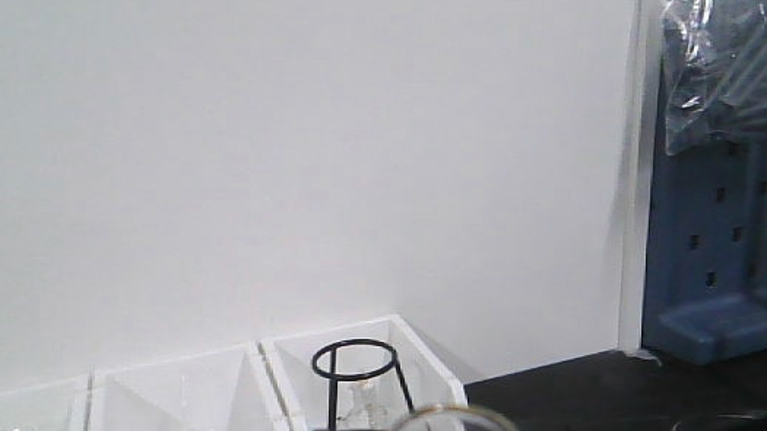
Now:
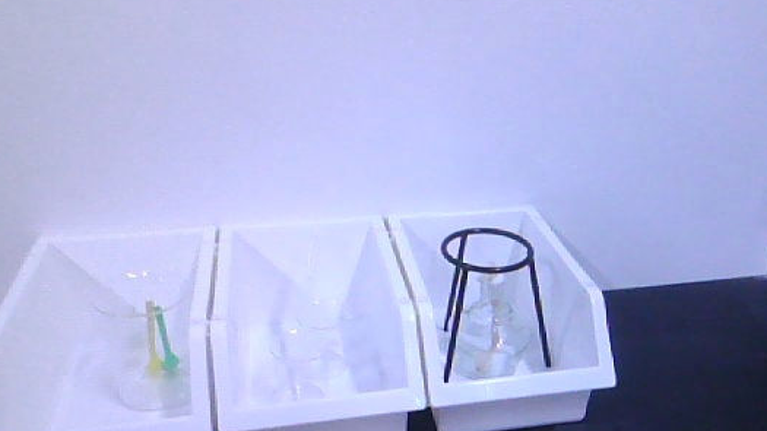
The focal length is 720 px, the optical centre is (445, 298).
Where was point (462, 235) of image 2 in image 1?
[331, 349]
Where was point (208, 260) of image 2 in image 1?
[79, 407]
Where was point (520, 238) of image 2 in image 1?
[385, 344]
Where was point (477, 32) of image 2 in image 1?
[321, 168]
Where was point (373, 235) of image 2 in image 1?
[247, 361]
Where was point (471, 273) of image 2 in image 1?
[341, 383]
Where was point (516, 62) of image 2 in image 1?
[361, 189]
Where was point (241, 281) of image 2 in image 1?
[117, 423]
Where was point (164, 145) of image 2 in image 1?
[28, 301]
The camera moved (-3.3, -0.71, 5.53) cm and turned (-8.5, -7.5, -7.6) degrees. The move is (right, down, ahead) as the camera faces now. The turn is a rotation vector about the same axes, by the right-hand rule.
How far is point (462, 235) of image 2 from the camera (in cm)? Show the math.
Match in image 1: (331, 349)
Lens distortion: small
Corrected for the turn = (331, 349) rotated by (8.5, 7.5, 7.6) degrees = (427, 233)
Shift in x = 427 - 462 = -35 px
Pixels from centre = 427 - 445 = -18 px
Depth = (focal length * move right - pixels from centre * move ahead) / shift = (720 * (-3.3) - (-18) * 5.53) / (-35) = (-2376 - (-99.54)) / (-35) = -2276.46 / (-35) = 65.0 cm
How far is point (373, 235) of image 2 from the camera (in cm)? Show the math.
Match in image 1: (247, 361)
Lens distortion: small
Corrected for the turn = (247, 361) rotated by (8.5, 7.5, 7.6) degrees = (346, 234)
Shift in x = 346 - 373 = -27 px
Pixels from centre = 346 - 445 = -99 px
Depth = (focal length * move right - pixels from centre * move ahead) / shift = (720 * (-3.3) - (-99) * 5.53) / (-27) = (-2376 - (-547.47)) / (-27) = -1828.53 / (-27) = 67.7 cm
